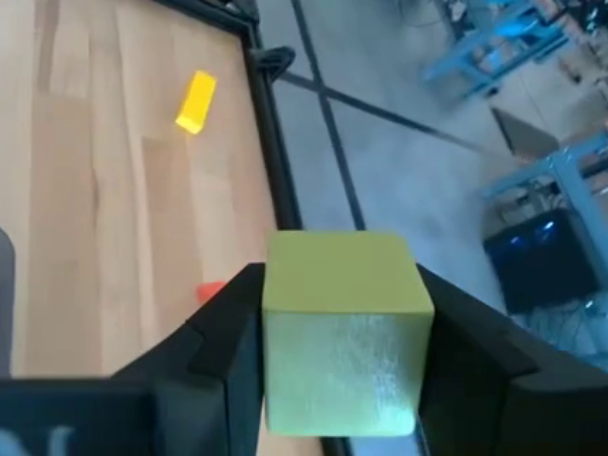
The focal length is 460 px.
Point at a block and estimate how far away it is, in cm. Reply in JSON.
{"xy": [346, 299], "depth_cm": 8.6}
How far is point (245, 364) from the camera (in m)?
0.076
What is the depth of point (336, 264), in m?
0.098
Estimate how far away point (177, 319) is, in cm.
38.2
